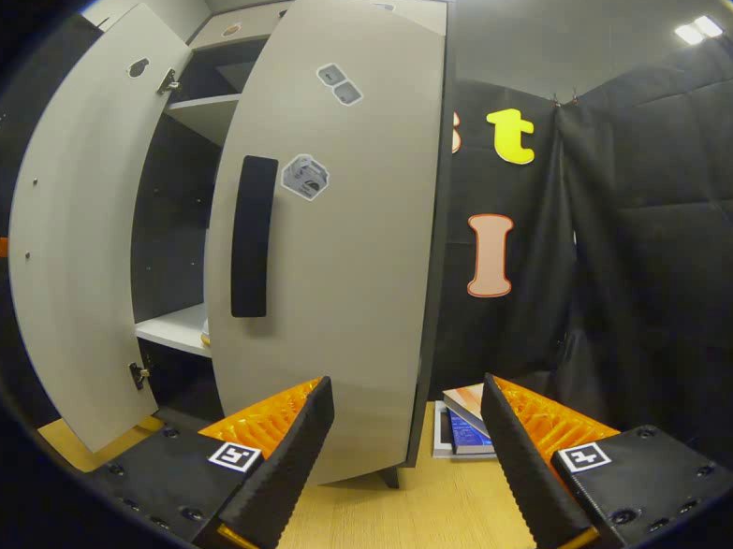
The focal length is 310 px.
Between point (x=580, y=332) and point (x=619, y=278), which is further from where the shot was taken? point (x=580, y=332)
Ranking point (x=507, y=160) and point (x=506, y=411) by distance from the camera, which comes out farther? point (x=507, y=160)
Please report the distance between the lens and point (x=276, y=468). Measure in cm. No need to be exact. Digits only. 7
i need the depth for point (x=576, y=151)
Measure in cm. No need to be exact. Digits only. 82
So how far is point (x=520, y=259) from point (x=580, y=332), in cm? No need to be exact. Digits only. 39
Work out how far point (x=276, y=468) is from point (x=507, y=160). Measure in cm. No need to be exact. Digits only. 117
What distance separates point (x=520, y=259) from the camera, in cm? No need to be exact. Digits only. 97
